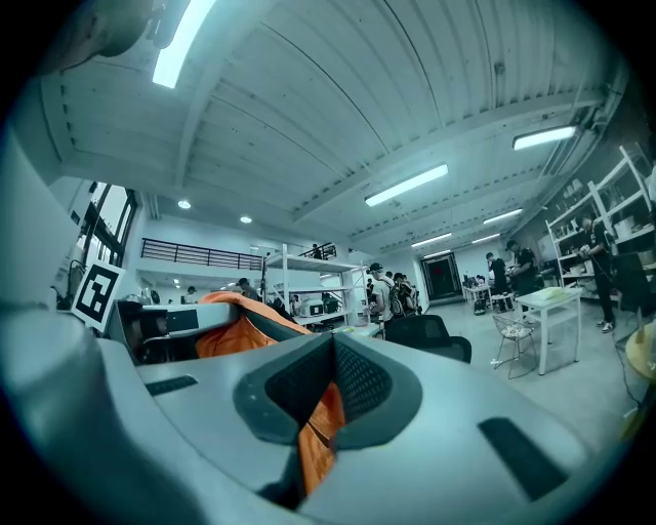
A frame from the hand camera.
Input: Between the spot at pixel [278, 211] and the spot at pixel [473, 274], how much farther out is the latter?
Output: 1.45 metres
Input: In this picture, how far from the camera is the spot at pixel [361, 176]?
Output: 2.01 metres
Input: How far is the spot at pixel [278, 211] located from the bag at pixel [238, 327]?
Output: 3.04 metres
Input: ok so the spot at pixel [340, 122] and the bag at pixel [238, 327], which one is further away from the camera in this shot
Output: The spot at pixel [340, 122]
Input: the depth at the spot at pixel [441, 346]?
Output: 0.65 metres
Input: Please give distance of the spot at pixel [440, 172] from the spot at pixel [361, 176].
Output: 1.06 metres
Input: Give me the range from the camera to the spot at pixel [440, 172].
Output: 1.60 metres
